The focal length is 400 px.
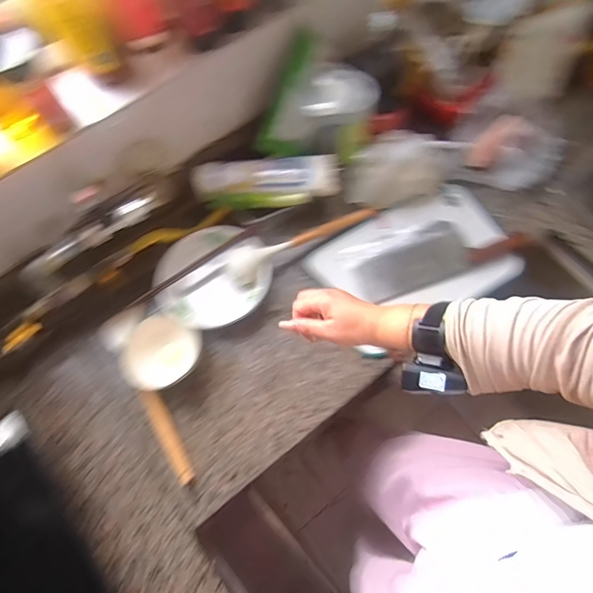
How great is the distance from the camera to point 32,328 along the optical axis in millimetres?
639

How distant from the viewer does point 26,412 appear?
2.213 feet

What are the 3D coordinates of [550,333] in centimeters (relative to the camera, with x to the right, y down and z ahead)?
(22.5, 3.2, 34.9)

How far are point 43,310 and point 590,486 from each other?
72.2cm

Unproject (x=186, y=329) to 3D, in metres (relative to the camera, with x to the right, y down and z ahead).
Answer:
(-0.182, 0.054, 0.661)

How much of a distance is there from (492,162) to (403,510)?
2.100 feet

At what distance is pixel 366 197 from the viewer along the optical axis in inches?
29.28

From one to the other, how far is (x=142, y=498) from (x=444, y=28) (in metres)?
0.97

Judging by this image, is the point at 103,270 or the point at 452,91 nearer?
the point at 103,270

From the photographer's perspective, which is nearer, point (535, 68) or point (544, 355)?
point (544, 355)

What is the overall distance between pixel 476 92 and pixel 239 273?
0.57 m

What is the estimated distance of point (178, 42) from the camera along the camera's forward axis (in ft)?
1.94

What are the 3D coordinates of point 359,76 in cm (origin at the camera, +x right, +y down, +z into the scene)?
(10.6, -37.2, 66.3)

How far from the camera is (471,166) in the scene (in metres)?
0.76

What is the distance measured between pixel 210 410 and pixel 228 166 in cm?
42.2

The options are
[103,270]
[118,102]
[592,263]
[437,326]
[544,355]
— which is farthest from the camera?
[592,263]

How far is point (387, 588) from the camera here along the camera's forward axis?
1.846 feet

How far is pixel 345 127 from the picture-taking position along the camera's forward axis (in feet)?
2.33

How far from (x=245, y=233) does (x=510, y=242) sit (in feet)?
1.57

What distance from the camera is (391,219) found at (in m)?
0.75

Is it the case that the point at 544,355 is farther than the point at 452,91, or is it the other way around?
the point at 452,91

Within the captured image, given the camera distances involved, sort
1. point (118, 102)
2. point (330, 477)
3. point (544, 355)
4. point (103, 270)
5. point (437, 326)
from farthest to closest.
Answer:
point (330, 477) → point (103, 270) → point (118, 102) → point (437, 326) → point (544, 355)

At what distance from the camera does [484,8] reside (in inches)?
28.87
